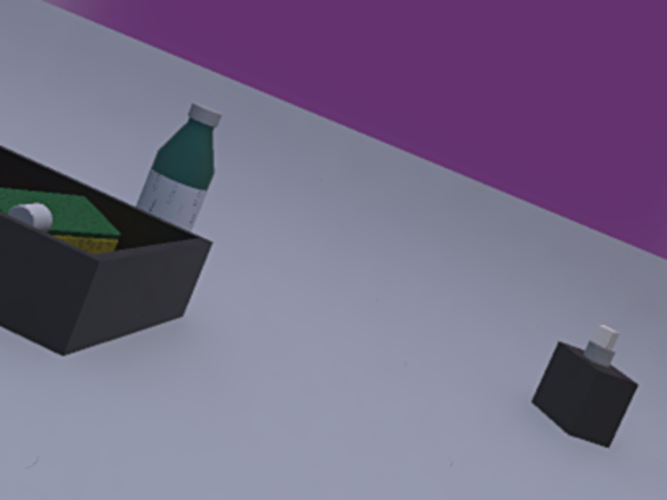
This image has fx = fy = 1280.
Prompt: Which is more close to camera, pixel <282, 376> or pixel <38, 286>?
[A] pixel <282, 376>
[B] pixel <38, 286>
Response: B

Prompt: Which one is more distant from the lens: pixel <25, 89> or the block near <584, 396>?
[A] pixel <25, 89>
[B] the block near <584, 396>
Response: A

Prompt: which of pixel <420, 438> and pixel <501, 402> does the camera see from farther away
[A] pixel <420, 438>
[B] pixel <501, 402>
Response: B

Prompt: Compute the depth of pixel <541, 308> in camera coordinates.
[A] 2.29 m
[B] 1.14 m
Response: A

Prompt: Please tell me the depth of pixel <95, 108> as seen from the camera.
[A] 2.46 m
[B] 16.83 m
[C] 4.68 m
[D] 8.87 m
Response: A

